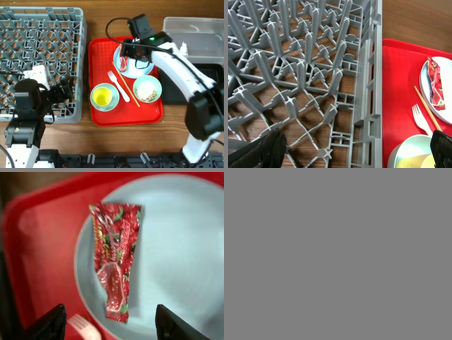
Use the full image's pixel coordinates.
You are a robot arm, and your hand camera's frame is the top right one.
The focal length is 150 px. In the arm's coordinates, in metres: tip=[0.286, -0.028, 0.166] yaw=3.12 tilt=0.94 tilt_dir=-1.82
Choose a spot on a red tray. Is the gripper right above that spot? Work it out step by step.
Red tray: at (400, 93)
Spot straight below the gripper: (327, 149)
Offset right in the picture ≈ 0.154 m
Offset up in the picture ≈ 0.120 m
Picture right, in the arm's axes = (cos(yaw), sin(yaw)) = (cos(3.12), sin(3.12)) = (-1.000, 0.022)
Picture up, in the arm's axes = (-sin(yaw), cos(yaw)) = (-0.022, -1.000)
Move = offset right * picture right + offset up * picture up = 0.154 * (-1.000, 0.022) + 0.120 * (-0.022, -1.000) = (-0.157, -0.117) m
New position = tip + move = (0.286, -0.028) + (-0.157, -0.117) = (0.129, -0.145) m
Distance to move = sqrt((-0.157)^2 + (-0.117)^2) = 0.196 m
Lined up (within 0.02 m)? 0.196 >= 0.02, so no
